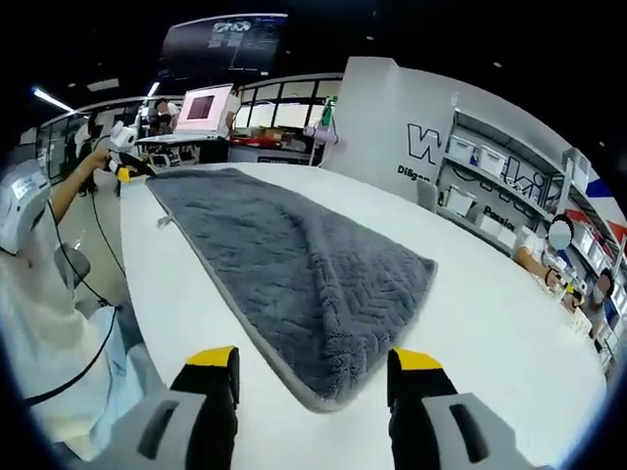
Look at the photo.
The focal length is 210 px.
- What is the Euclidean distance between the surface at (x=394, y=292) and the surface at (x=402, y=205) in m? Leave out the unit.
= 0.74
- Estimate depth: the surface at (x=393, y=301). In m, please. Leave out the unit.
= 0.22
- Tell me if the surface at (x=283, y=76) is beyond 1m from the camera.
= yes
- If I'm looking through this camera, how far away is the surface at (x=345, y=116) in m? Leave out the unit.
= 2.50
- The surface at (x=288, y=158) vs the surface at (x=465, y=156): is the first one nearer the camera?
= no
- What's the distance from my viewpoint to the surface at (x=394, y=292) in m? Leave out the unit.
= 0.24
